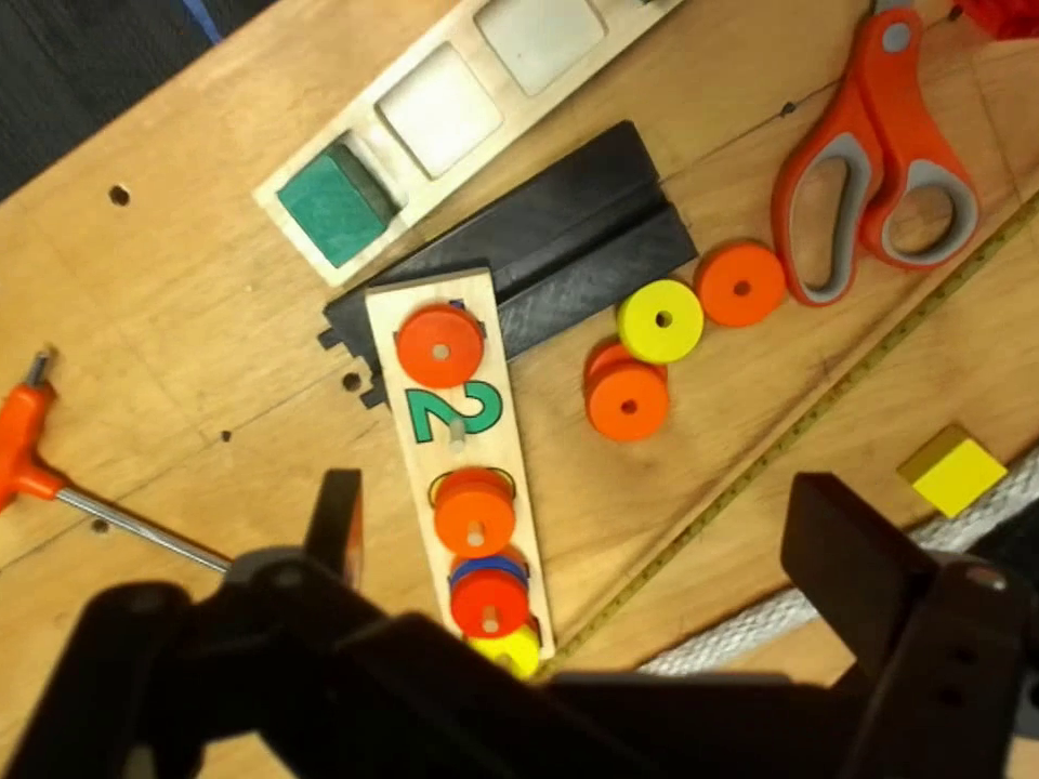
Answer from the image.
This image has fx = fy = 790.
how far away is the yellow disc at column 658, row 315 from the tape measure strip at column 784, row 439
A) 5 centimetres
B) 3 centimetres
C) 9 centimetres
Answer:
C)
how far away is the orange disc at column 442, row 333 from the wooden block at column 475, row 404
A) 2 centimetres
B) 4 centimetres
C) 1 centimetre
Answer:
B)
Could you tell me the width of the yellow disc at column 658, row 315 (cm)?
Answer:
4 centimetres
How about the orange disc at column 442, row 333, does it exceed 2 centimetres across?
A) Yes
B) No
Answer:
A)
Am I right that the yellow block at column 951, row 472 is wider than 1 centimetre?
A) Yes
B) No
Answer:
A)
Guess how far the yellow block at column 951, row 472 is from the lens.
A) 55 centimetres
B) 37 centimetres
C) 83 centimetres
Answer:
B)
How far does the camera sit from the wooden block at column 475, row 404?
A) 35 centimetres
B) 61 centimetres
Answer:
A)
